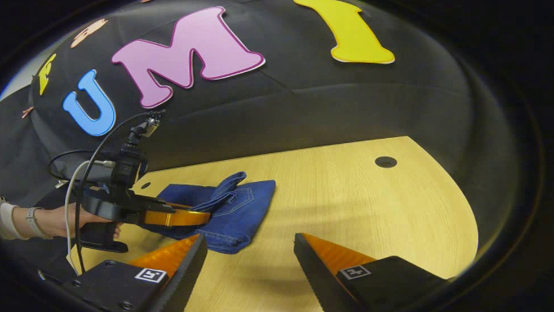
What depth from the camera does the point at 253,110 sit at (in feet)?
1.46

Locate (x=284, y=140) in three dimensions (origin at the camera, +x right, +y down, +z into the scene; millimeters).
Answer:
(23, -51, 512)

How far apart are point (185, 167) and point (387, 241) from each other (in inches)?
26.04

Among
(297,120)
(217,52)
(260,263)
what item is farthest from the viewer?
(297,120)

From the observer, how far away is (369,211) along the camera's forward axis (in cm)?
27.3

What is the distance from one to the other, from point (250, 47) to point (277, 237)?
1.374 ft

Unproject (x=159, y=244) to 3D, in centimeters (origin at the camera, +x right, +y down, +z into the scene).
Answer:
(-24.7, 21.5, 28.3)

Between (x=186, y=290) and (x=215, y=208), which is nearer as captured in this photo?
(x=186, y=290)

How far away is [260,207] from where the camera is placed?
12.72 inches

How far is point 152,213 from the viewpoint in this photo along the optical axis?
0.21m

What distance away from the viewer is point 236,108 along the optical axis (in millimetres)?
439

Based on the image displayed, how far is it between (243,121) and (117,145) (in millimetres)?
556

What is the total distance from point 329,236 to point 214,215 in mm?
221

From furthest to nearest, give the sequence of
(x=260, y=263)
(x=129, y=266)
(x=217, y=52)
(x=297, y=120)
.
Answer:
1. (x=297, y=120)
2. (x=217, y=52)
3. (x=260, y=263)
4. (x=129, y=266)

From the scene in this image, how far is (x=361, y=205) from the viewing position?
11.49 inches

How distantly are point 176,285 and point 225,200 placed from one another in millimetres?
303

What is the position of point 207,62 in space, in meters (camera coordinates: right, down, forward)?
(-0.147, -0.246, 0.338)

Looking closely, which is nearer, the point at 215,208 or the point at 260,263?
the point at 260,263

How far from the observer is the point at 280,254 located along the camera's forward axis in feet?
0.78

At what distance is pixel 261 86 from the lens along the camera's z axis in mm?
390

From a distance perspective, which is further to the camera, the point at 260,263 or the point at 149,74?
the point at 149,74

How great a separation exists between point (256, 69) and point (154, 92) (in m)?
0.28

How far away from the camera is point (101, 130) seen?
1.436 feet
